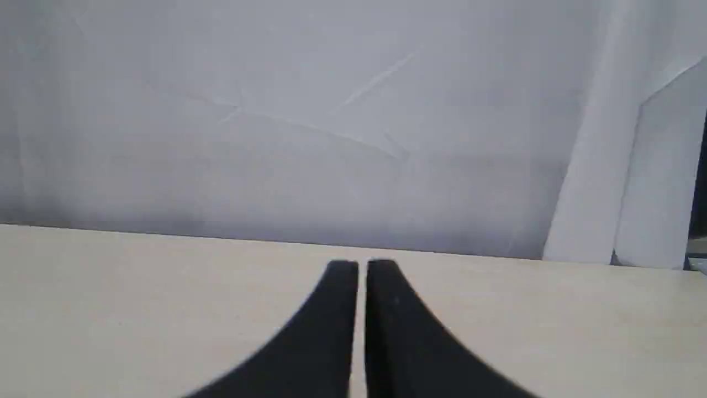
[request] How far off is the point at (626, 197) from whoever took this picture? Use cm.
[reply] 69.9
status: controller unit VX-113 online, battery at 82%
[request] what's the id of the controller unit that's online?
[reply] the controller unit is VX-113.
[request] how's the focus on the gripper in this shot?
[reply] it's blurry
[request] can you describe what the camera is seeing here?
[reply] there's a bare, pale tabletop with a greyish-white sheet hanging behind it. two dark gripper fingers stick up from the bottom of the view, close together. nothing is sitting on the open part of the table.
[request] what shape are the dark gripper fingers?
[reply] tapered, with straight inner edges
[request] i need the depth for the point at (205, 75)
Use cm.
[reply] 70.8
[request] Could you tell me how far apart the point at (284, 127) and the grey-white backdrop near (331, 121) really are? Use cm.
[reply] 7.1
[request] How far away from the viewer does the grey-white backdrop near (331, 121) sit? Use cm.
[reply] 72.1
